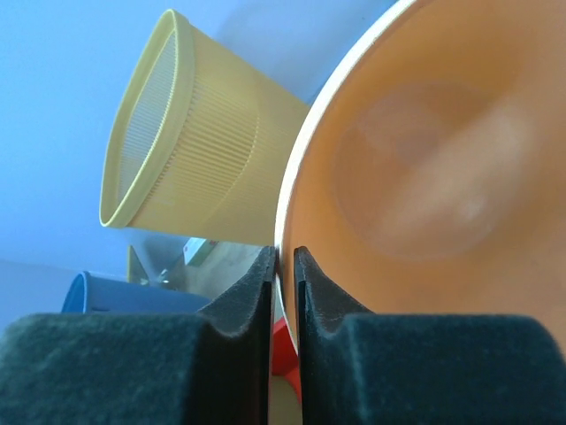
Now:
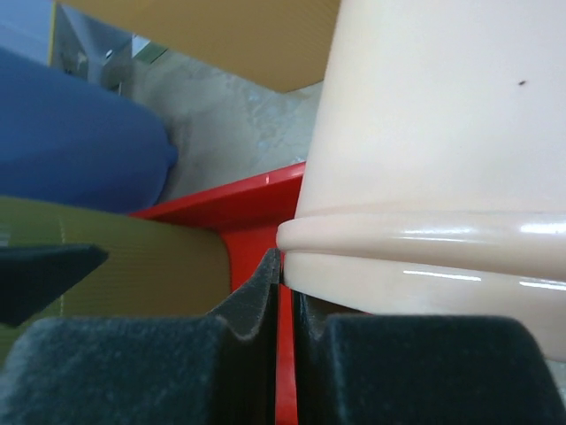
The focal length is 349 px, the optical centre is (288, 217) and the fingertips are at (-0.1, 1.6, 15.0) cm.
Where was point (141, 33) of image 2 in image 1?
[200, 235]
